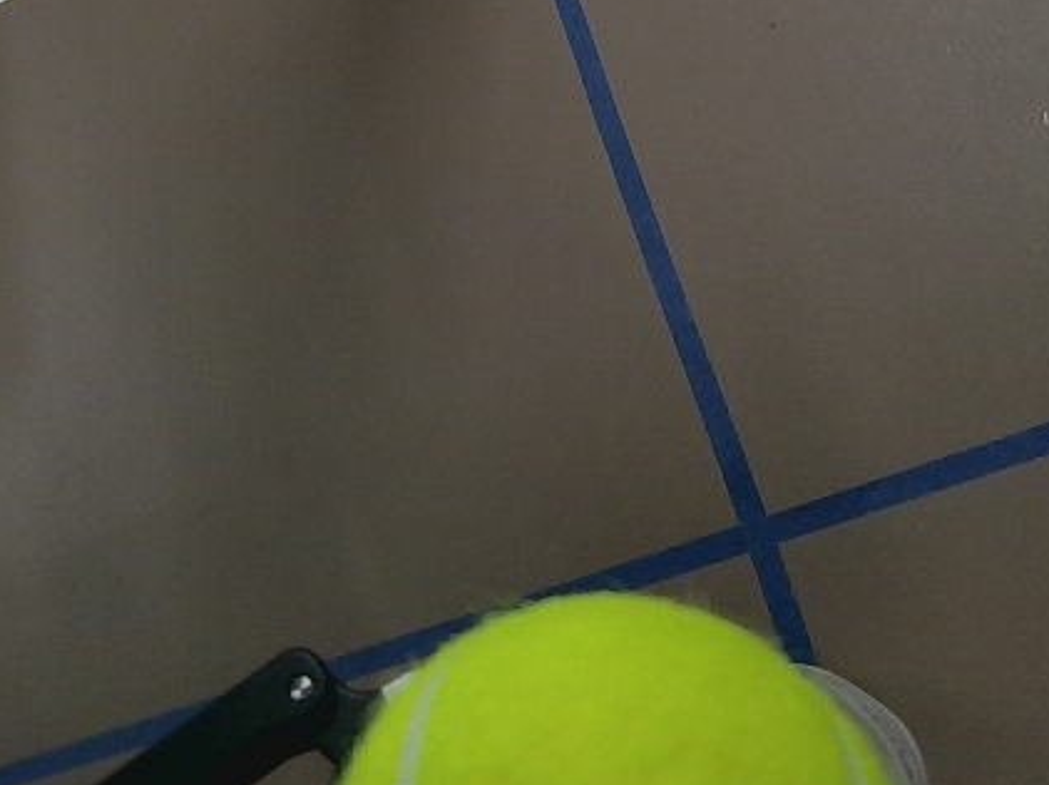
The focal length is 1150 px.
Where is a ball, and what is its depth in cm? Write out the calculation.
Location: (600, 744)
Endpoints: (359, 744), (868, 744)
Span in the image = 868 - 359 = 509 px
Actual span ≈ 5.9 cm
Depth = focal length × actual span / span in the image = 1150 × 5.9 / 509 = 13.3 cm
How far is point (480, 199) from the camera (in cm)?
48.3
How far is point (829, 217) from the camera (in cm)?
42.6
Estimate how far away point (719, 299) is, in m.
0.433
